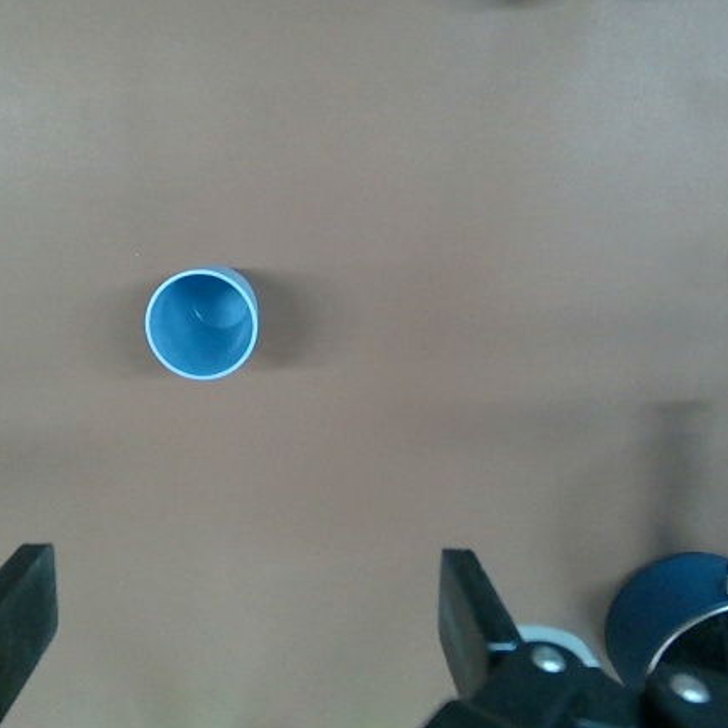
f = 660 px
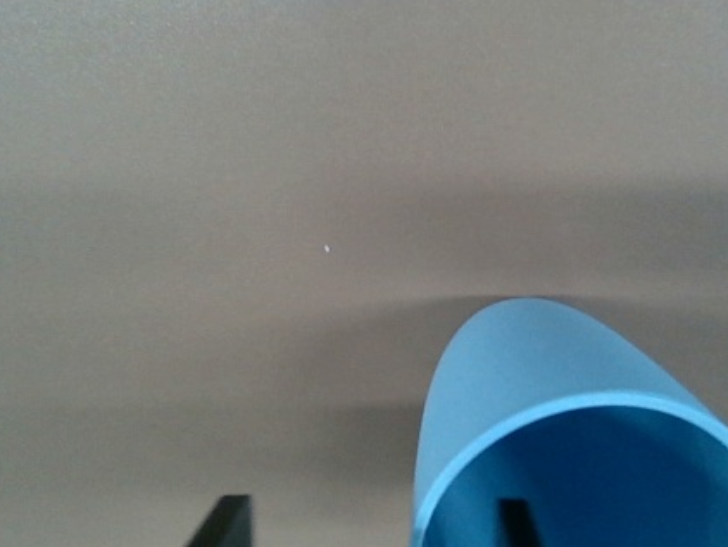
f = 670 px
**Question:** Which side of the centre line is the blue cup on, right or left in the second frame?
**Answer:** right

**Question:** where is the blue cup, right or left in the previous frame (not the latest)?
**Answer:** left

